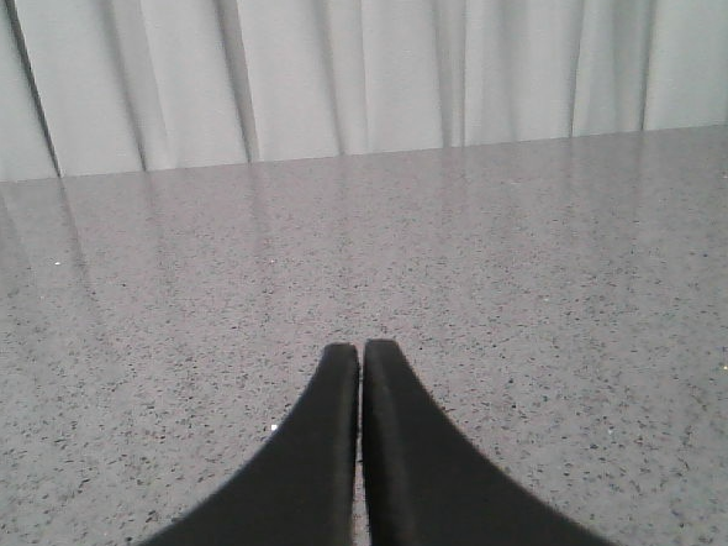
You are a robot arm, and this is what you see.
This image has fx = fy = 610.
How far from the camera would you say the white curtain seen at (347, 56) is (meters)? Reply in plain English.
The depth is 0.71 m.
Out of the spot at (215, 89) and the spot at (17, 387), which is closer in? Reply in plain English.
The spot at (17, 387) sits closer.
Which is farther away in this picture, the spot at (111, 367) or the spot at (666, 257)? Reply in plain English.
The more distant is the spot at (666, 257).
farther from camera: the spot at (571, 32) or the spot at (17, 410)? Reply in plain English.
The spot at (571, 32), it's more distant.
How far does the white curtain seen at (347, 56) sit from the spot at (111, 367) (meters)? Reply in plain English.
Just about 0.49 m.
What's the z-distance of the spot at (67, 96) from the camera (meters)? Reply in plain English.
Around 0.72 m.
